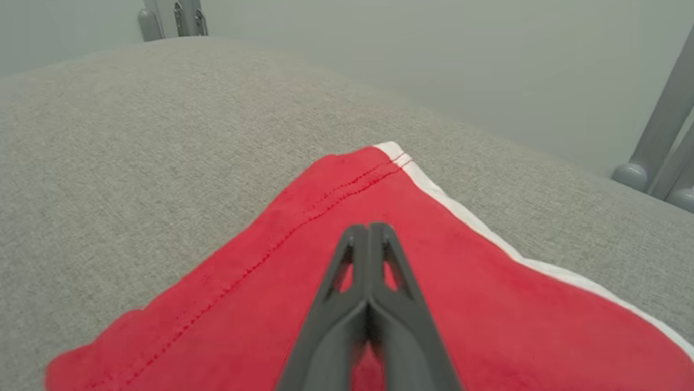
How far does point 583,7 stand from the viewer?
49.5 centimetres

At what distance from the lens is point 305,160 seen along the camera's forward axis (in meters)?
0.268

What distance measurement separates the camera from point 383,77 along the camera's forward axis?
0.747 metres

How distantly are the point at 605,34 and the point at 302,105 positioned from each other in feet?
1.273

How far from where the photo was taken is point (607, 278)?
0.198 m

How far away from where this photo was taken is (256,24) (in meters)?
0.932

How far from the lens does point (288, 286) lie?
132 millimetres

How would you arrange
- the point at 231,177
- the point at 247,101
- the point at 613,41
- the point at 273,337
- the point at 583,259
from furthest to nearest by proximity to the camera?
1. the point at 613,41
2. the point at 247,101
3. the point at 231,177
4. the point at 583,259
5. the point at 273,337

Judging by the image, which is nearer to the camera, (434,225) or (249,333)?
(249,333)

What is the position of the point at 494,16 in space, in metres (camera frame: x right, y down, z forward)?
(0.198, -0.240, 0.572)

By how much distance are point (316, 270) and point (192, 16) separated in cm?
108.3

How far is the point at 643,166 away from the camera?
1.709ft

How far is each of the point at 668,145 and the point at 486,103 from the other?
0.770ft

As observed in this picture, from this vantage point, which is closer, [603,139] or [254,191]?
[254,191]

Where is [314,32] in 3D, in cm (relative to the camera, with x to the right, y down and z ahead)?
(-6.1, -31.0, 82.1)

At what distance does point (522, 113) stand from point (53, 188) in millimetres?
560

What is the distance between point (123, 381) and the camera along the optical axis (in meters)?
0.113

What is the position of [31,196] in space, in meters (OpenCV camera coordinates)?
(-0.177, 0.000, 0.241)

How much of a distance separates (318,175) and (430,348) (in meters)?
0.119

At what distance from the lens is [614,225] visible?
23.7 centimetres

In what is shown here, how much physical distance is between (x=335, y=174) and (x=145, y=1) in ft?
3.348

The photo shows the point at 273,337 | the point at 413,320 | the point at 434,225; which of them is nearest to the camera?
the point at 413,320

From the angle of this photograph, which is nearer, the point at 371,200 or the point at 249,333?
the point at 249,333
